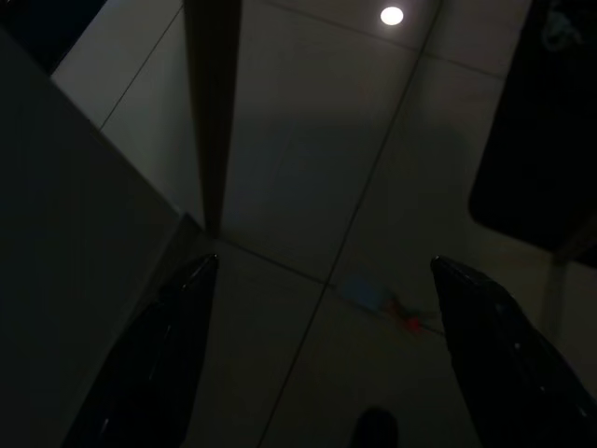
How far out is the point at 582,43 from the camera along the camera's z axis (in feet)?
2.81

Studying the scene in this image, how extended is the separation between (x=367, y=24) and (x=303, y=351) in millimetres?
763

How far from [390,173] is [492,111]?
0.28 meters

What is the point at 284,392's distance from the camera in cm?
68.1

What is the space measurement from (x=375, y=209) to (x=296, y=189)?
173 mm

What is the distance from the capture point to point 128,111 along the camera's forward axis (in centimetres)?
83.9

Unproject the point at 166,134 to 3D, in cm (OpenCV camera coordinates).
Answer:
(-29.4, -19.8, 82.0)

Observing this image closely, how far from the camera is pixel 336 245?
758 mm

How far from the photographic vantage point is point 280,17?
0.90 meters

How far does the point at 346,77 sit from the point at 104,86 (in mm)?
565

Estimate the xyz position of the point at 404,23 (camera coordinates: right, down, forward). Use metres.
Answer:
(0.253, -0.485, 0.892)

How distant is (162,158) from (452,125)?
25.37 inches

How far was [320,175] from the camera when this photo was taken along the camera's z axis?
31.71 inches

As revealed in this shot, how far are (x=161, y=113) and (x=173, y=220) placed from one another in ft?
0.96

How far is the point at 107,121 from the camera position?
0.83 metres

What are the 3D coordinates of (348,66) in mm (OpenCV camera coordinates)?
(114, -369, 866)

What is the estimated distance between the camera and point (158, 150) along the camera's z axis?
811 millimetres

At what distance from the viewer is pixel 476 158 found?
0.81m
